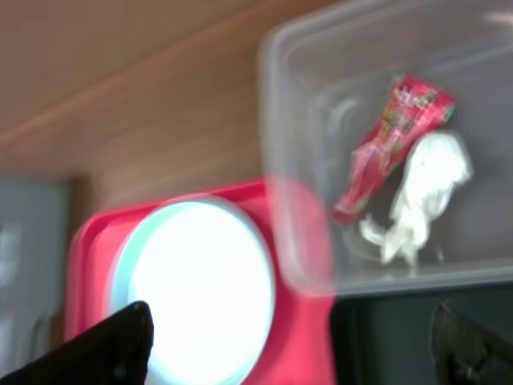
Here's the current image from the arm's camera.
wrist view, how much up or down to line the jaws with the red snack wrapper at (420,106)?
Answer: 1.6 cm up
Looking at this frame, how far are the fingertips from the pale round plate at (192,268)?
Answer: 27.7 cm
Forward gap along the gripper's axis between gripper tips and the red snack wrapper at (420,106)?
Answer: 22.1 cm
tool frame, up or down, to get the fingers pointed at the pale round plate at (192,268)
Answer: down
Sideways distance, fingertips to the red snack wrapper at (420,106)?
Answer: 10.7 cm right
